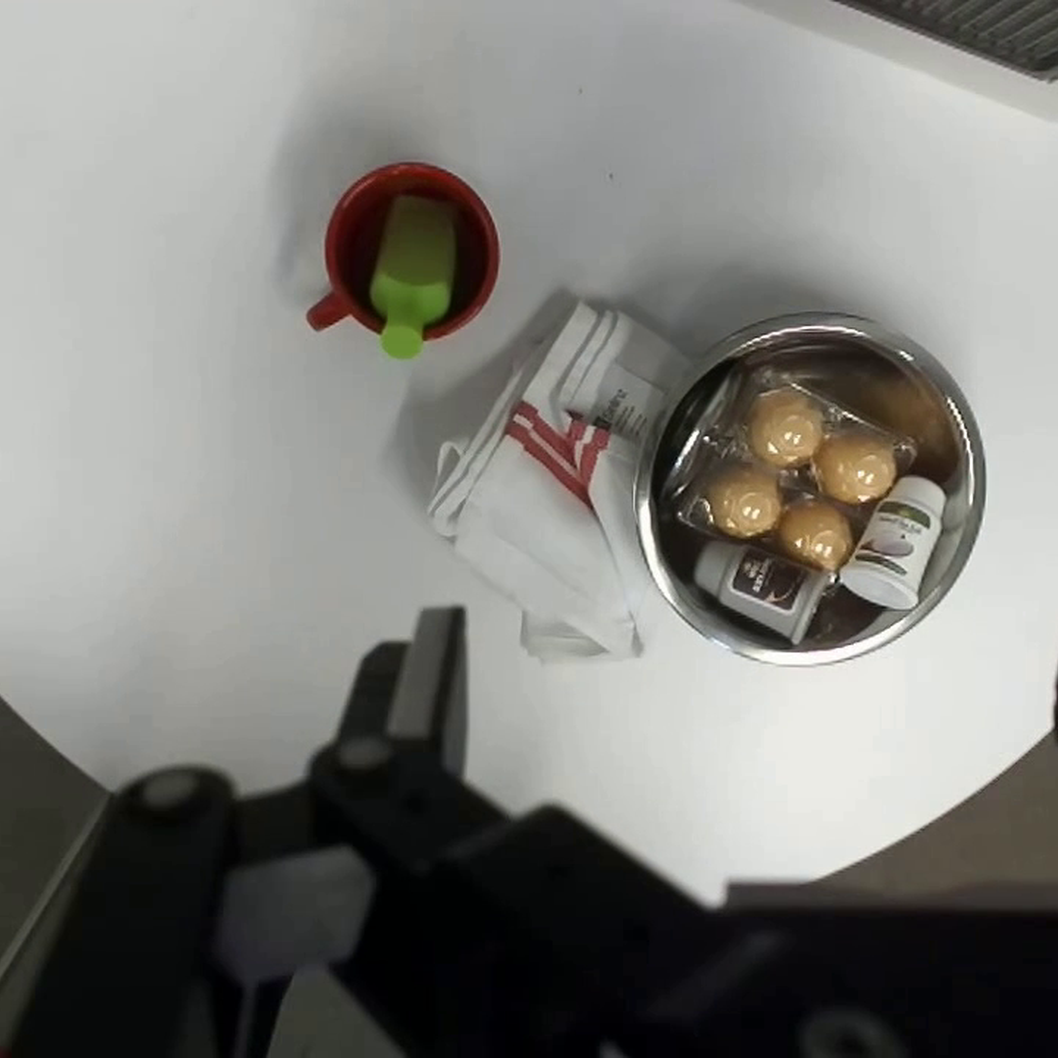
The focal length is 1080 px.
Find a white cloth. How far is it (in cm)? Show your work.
Pixel: (529, 509)
Opposite edges: (523, 645), (578, 304)
Apparent size = √((578 - 523)² + (645 - 304)²) = 345 px
True size ≈ 21.2 cm
Distance from the camera = focal length · true size / apparent size = 1080 · 21.2 / 345 = 66.4 cm
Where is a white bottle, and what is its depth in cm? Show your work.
Pixel: (882, 575)
Opposite edges: (873, 601), (921, 477)
Apparent size = √((921 - 873)² + (601 - 477)²) = 133 px
True size ≈ 7.6 cm
Distance from the camera = focal length · true size / apparent size = 1080 · 7.6 / 133 = 61.7 cm
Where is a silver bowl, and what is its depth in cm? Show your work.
Pixel: (850, 354)
Opposite edges: (721, 644), (905, 336)
Apparent size = √((905 - 721)² + (644 - 336)²) = 359 px
True size ≈ 19.7 cm
Distance from the camera = focal length · true size / apparent size = 1080 · 19.7 / 359 = 59.3 cm
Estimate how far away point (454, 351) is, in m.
0.648
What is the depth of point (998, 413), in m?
0.692
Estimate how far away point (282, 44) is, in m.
0.610
